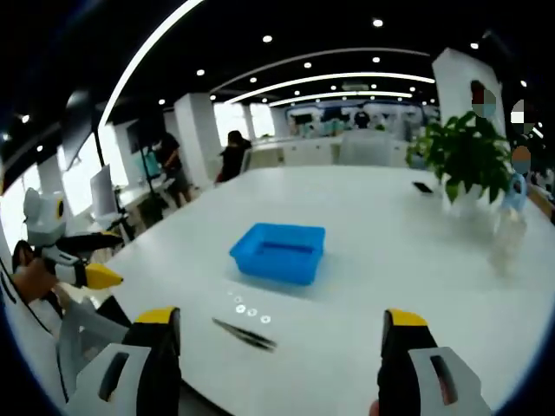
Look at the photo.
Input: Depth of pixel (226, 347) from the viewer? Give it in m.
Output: That's 0.214 metres.
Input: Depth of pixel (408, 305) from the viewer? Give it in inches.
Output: It's roughly 8.5 inches from the lens.
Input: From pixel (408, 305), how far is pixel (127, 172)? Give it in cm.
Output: The distance is about 470.0 centimetres.
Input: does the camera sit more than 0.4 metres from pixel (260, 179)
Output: yes
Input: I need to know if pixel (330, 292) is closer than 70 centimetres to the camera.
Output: yes
